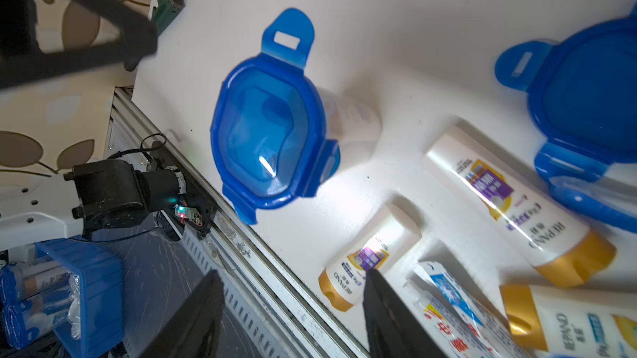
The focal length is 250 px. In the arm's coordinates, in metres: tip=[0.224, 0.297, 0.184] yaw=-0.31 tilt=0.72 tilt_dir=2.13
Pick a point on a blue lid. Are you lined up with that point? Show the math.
Blue lid: pixel (276, 157)
Going straight down, the gripper lands at: (390, 195)
Offset right in the image ≈ -0.031 m
Offset up in the image ≈ 0.042 m
Image right, in the arm's axes = (cos(yaw), sin(yaw)) = (cos(-0.31), sin(-0.31)) = (0.952, -0.305)
Image up, in the arm's axes = (-sin(yaw), cos(yaw)) = (0.305, 0.952)
Move = offset right * image right + offset up * image up = -0.031 * (0.952, -0.305) + 0.042 * (0.305, 0.952) = (-0.017, 0.049) m
New position = tip + move = (0.224, 0.297) + (-0.017, 0.049) = (0.207, 0.346) m
Length of the move = sqrt((-0.017)^2 + 0.049^2) = 0.052 m
Lined up (within 0.02 m)? 0.052 >= 0.02, so no
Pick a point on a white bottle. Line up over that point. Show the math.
White bottle: pixel (574, 323)
Going straight down, the gripper lands at: (390, 195)
Offset right in the image ≈ 0.117 m
Offset up in the image ≈ -0.058 m
Image right, in the arm's axes = (cos(yaw), sin(yaw)) = (cos(-0.31), sin(-0.31)) = (0.952, -0.305)
Image up, in the arm's axes = (-sin(yaw), cos(yaw)) = (0.305, 0.952)
Move = offset right * image right + offset up * image up = 0.117 * (0.952, -0.305) + (-0.058) * (0.305, 0.952) = (0.094, -0.091) m
New position = tip + move = (0.224, 0.297) + (0.094, -0.091) = (0.318, 0.206) m
Length of the move = sqrt(0.094^2 + (-0.091)^2) = 0.131 m
Lined up before moving (within 0.02 m)? 0.131 >= 0.02, so no
